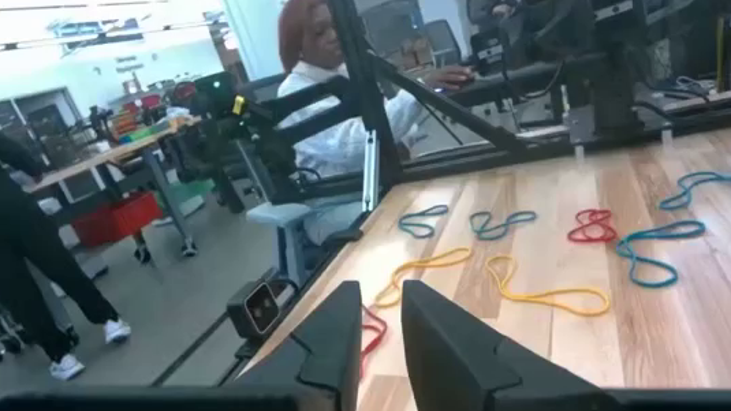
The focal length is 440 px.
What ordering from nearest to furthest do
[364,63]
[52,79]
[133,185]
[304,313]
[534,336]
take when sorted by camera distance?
[534,336], [304,313], [364,63], [133,185], [52,79]

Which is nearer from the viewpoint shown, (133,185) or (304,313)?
(304,313)

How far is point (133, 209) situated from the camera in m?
2.988

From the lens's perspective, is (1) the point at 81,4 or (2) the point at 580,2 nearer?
(2) the point at 580,2

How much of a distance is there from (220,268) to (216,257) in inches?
9.44

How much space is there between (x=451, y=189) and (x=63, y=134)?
309.6 centimetres

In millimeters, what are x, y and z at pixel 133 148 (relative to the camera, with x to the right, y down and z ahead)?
(-1641, -405, 3057)

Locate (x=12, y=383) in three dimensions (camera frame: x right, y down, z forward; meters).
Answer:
(-1.840, 0.926, 2.166)

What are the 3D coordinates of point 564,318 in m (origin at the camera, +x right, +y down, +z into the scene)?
(0.160, 0.091, 0.362)

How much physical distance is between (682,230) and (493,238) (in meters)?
0.175

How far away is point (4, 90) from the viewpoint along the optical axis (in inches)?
152.55

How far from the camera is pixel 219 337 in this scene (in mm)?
2014

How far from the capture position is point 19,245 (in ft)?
6.274

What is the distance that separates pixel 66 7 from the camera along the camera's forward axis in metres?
4.145

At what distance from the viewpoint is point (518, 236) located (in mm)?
508

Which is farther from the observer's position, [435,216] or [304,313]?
[435,216]

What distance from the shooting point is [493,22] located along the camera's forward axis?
56.4cm

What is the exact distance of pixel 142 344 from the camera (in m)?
2.175

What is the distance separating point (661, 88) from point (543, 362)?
0.769m

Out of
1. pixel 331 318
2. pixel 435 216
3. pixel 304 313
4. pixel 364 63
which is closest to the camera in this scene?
pixel 331 318

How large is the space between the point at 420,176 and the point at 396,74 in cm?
18.1

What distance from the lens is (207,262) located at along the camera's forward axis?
2.981m

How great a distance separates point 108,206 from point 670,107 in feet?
10.464
